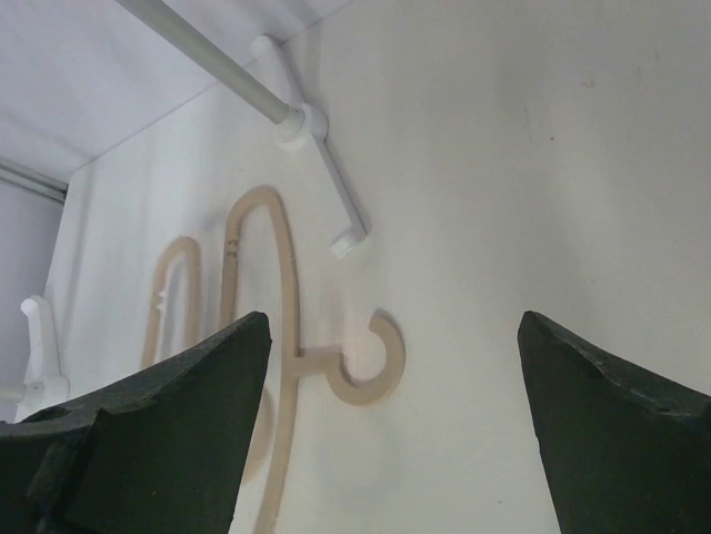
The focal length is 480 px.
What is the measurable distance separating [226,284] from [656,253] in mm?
432

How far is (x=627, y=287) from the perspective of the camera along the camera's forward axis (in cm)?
31.0

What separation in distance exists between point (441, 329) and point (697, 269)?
18.4 centimetres

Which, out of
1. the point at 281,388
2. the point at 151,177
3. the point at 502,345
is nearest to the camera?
the point at 502,345

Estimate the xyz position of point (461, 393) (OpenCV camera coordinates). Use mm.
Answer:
(81, 95, 356)

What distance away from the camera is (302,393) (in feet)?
1.46

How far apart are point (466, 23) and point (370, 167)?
17.3 centimetres

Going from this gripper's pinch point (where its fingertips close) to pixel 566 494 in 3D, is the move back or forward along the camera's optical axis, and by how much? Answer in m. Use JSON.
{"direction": "back", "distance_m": 0.044}

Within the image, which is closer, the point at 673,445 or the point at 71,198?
the point at 673,445

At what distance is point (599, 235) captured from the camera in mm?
331

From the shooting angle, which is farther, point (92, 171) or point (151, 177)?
point (92, 171)

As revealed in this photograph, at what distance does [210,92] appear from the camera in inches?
28.37

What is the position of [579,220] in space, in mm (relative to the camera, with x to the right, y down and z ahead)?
(167, -34, 343)

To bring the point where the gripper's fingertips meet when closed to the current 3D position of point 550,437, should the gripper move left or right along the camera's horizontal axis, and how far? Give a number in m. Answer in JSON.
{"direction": "right", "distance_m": 0.036}

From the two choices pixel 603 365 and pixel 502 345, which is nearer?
pixel 603 365

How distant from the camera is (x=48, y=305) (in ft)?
2.57

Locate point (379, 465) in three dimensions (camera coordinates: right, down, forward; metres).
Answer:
(0.019, 0.157, 0.378)

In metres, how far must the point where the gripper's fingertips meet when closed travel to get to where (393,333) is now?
0.26

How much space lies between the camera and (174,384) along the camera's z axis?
9.1 centimetres

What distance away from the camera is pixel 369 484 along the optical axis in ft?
1.24

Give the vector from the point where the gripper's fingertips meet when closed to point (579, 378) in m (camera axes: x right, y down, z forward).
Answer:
(0.034, 0.006, -0.053)

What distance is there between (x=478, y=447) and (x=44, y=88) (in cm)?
77.2

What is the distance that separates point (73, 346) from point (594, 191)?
0.71 m

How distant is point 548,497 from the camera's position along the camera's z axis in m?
0.30

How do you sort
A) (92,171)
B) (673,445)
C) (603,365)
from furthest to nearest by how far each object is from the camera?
(92,171) → (603,365) → (673,445)

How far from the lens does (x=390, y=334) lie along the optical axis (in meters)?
0.41

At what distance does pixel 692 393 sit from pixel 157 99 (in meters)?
0.81
